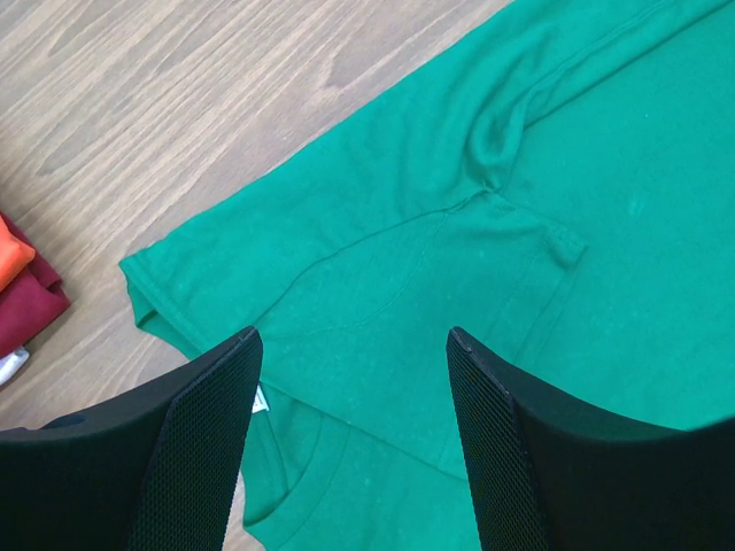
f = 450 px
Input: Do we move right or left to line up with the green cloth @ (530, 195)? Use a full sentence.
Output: Relative to the end effector, the green cloth @ (530, 195) falls on the right.
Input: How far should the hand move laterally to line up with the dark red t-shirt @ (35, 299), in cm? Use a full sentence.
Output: For the fingers to line up with the dark red t-shirt, the hand should shift 20.8cm left.
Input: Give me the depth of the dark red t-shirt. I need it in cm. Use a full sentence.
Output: The dark red t-shirt lies at roughly 28.5cm from the camera.
